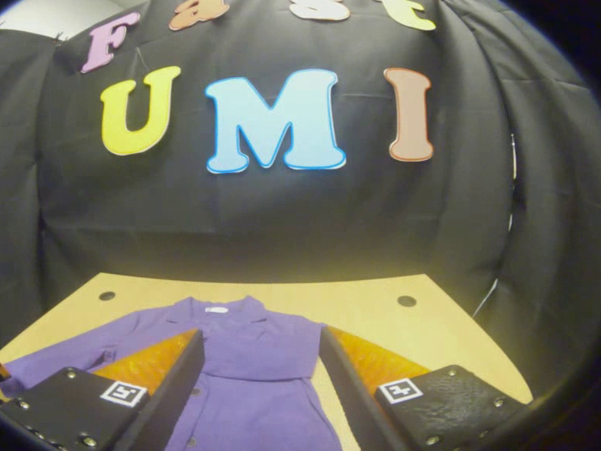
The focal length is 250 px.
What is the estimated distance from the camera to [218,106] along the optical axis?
1.769 ft

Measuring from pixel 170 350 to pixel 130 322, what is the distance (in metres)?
0.472

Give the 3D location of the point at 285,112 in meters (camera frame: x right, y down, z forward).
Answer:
(-0.028, -0.312, 0.548)

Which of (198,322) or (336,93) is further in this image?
(336,93)

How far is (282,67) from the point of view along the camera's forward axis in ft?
1.728

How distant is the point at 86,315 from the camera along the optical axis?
1.309 feet

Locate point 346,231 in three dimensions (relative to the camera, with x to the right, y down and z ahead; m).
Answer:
(0.123, 0.017, 0.646)

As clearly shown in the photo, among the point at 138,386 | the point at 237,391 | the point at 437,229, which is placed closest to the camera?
the point at 138,386

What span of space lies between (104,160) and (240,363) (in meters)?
0.732

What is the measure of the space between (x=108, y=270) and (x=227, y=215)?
505 millimetres

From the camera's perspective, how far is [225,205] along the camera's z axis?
0.608 meters

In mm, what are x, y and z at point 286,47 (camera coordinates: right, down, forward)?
(-11, -553, 511)

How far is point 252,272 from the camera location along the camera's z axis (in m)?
0.664

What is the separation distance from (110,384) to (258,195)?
574mm

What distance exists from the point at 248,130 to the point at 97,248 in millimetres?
658

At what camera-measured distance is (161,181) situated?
586mm

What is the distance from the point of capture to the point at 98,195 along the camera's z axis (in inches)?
22.83

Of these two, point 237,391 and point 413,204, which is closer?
point 237,391

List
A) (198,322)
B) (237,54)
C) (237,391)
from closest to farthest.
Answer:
(237,391) → (198,322) → (237,54)

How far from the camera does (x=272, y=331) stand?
437mm

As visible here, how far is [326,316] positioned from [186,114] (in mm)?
669

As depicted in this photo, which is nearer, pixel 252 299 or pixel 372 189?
pixel 252 299

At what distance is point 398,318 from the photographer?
49.2 cm
